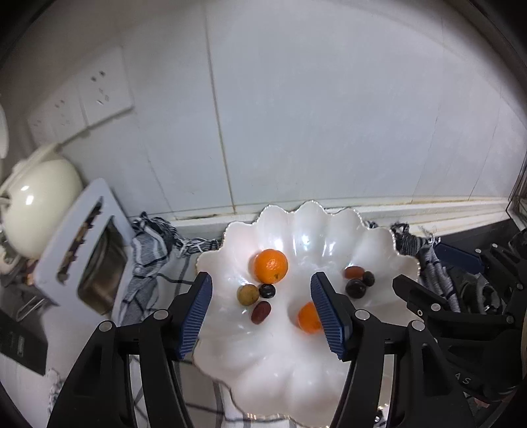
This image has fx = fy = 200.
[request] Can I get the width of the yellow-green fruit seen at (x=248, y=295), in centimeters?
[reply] ~2.8 cm.
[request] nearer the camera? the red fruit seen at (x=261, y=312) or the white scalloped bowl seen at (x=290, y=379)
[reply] The white scalloped bowl.
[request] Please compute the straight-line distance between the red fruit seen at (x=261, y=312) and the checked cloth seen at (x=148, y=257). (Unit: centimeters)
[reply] ~18.7 cm.
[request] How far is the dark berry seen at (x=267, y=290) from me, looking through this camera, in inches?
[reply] ~9.8 in.
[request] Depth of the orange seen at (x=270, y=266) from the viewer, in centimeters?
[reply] ~25.0 cm.
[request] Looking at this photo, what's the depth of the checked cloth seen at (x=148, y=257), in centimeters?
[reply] ~27.4 cm.
